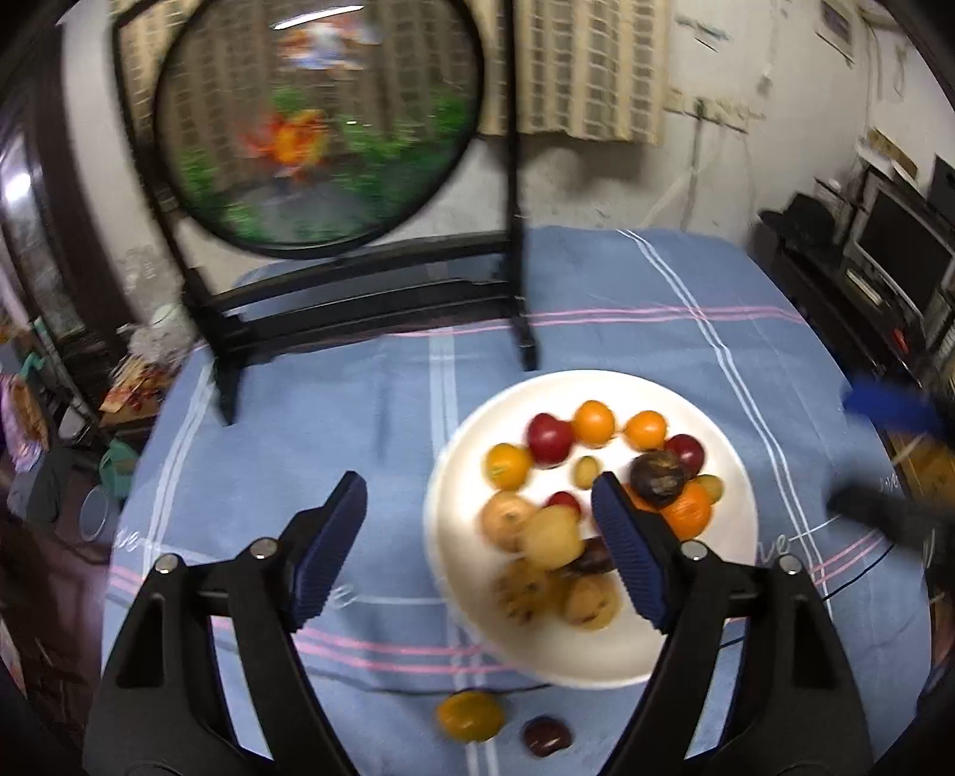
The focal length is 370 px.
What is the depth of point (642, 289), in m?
0.42
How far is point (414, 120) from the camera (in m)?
0.24
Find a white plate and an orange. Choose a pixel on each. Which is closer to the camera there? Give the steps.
White plate: pixel (618, 656), depth ≈ 17.8 cm
Orange: pixel (595, 424), depth ≈ 28.1 cm
Comparison: 17.8 < 28.1
Closer to the camera: white plate
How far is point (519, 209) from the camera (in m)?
0.31
